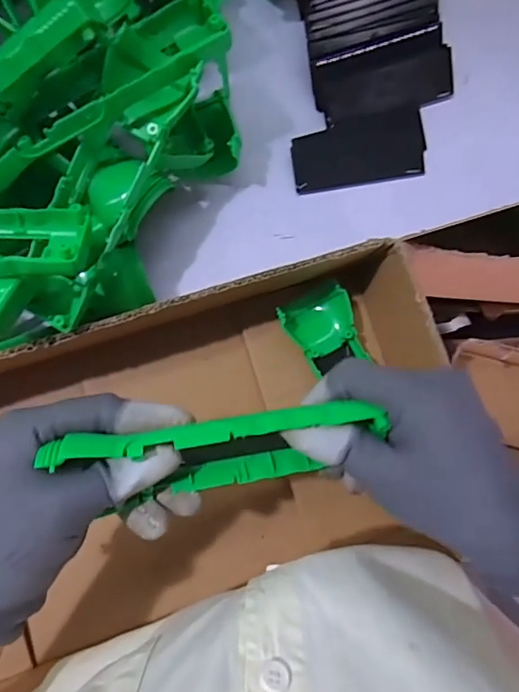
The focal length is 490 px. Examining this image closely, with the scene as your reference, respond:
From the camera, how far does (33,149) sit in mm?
256

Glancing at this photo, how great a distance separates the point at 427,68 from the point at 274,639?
0.35 meters

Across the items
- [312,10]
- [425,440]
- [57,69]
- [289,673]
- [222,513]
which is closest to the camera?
[289,673]

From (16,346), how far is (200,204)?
148 mm

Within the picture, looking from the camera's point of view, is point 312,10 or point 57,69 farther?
point 312,10

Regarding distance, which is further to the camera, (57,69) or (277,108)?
(277,108)

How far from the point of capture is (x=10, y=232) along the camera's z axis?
274 millimetres

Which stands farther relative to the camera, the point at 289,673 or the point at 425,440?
the point at 425,440

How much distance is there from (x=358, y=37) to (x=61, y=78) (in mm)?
188

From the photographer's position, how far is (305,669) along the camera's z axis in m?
0.19

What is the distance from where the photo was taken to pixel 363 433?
0.789 ft

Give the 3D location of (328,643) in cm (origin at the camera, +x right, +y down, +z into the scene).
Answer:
(2.8, 12.3, 20.2)

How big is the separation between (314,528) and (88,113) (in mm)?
305

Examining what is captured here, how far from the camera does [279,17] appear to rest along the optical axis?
0.33m

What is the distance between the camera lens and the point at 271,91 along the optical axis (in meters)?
0.33

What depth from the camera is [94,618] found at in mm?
340

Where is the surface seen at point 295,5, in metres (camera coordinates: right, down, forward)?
(0.024, -0.229, 0.330)

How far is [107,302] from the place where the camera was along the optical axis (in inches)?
12.02

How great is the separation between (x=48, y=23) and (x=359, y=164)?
0.20 m

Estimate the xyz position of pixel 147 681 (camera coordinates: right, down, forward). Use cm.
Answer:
(-4.7, 14.2, 20.8)

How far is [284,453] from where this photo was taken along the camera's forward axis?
0.854 feet

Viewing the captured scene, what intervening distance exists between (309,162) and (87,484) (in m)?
0.24

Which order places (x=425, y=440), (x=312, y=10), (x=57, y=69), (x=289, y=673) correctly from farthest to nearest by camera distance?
(x=312, y=10) → (x=57, y=69) → (x=425, y=440) → (x=289, y=673)
